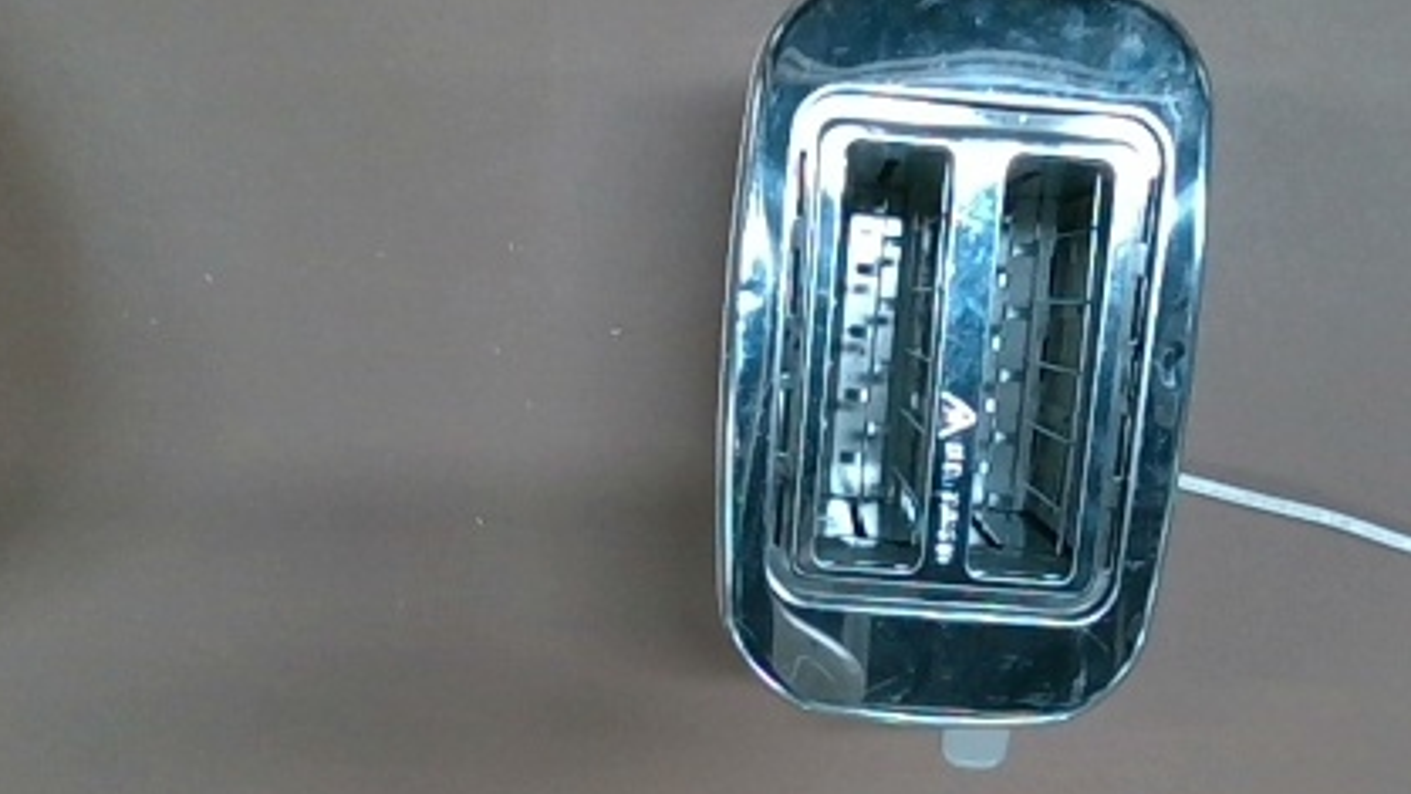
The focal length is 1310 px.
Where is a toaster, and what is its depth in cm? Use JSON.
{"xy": [960, 390], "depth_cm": 43.2}
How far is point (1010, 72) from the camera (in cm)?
40.9
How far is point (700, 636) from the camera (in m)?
0.63
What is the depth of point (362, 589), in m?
0.62
